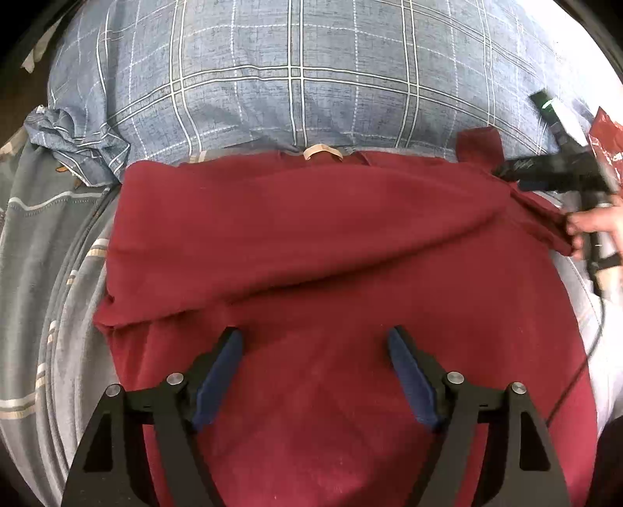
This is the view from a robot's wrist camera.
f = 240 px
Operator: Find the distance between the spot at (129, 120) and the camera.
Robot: 24.6 centimetres
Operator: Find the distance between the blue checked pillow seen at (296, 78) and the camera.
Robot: 25.8 centimetres
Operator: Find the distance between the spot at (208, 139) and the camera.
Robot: 29.1 centimetres
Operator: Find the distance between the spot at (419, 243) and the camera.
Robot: 15.3 centimetres
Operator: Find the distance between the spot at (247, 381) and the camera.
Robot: 10.9 centimetres
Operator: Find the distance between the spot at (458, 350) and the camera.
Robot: 11.6 centimetres
